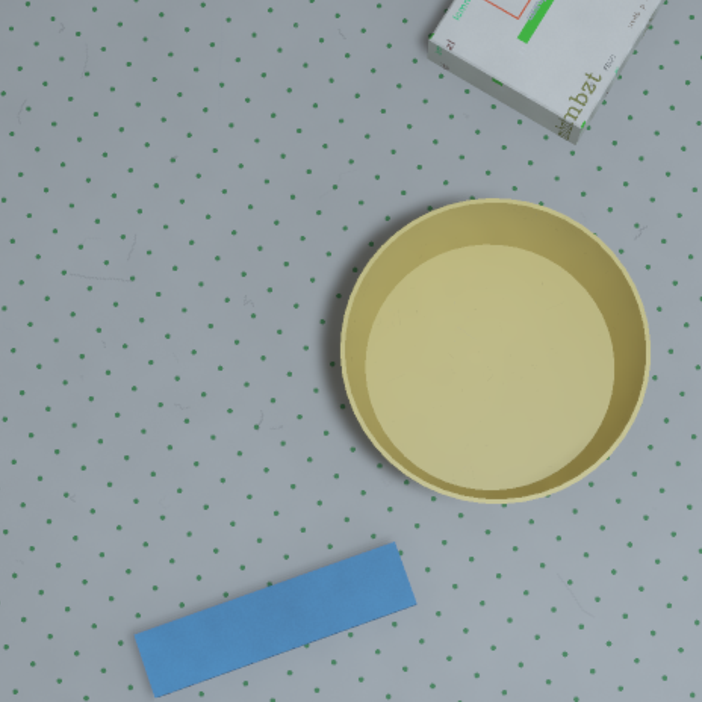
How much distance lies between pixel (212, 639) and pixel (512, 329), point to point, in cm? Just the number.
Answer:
16.2
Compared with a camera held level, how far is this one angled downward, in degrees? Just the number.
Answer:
80
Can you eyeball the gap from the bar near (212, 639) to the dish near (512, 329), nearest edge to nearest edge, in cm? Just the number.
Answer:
2.6
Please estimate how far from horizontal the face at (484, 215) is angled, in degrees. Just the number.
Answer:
81
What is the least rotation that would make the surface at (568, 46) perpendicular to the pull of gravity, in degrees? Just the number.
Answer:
0
